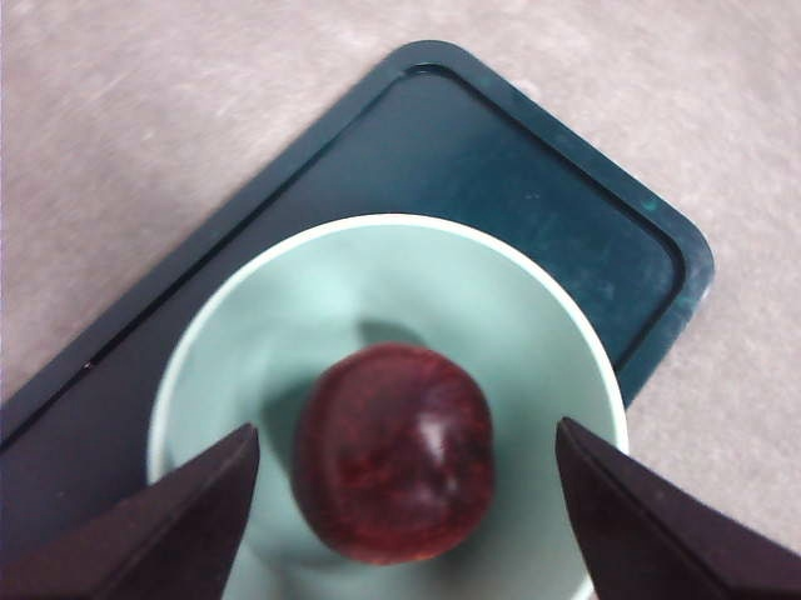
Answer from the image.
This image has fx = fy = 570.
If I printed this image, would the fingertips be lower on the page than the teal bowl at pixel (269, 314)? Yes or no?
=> Yes.
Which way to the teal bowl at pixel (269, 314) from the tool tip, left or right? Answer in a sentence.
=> The teal bowl at pixel (269, 314) is positioned to the gripper's left.
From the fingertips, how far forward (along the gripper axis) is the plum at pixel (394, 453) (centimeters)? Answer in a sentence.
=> Along where the gripper points, the separation between its tips and the plum at pixel (394, 453) is 2.2 cm.
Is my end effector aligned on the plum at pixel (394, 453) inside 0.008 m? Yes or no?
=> no
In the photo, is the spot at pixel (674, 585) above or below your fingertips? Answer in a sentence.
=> In the photo, the spot at pixel (674, 585) is below the fingertips.
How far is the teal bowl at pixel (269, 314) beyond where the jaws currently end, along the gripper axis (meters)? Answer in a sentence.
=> To be level with the teal bowl at pixel (269, 314), the gripper must still advance 0.058 m.
